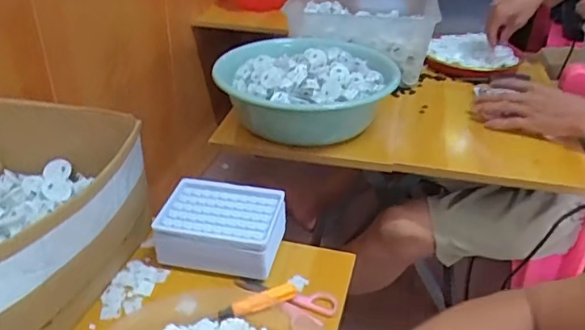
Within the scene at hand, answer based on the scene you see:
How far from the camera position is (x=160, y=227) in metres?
0.594

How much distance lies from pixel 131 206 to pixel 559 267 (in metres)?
0.743

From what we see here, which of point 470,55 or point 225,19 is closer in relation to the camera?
point 470,55

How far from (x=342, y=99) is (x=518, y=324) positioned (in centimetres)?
53.9

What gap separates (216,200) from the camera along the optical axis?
0.636 m

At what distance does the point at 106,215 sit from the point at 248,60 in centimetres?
44.1

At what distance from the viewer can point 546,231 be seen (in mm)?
894

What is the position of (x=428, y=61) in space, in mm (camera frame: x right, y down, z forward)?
(280, -213, 1106)

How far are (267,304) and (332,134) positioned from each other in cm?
38.1

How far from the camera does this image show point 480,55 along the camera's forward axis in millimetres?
1141

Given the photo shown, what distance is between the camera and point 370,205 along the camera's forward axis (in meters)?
1.375

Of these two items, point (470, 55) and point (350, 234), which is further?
point (350, 234)

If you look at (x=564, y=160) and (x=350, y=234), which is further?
(x=350, y=234)

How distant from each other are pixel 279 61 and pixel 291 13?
0.226 m

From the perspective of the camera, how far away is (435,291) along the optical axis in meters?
1.085

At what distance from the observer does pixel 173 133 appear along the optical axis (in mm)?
1593

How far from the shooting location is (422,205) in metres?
0.903

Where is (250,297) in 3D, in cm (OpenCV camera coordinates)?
(-4.3, 13.7, 55.7)

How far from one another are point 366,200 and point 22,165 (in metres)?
0.873

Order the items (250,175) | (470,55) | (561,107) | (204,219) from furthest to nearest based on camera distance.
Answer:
(250,175)
(470,55)
(561,107)
(204,219)

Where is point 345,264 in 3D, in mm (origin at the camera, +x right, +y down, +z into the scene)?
(65, 122, 660)

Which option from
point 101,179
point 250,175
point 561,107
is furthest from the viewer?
point 250,175

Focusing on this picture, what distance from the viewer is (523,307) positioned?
34.2 cm
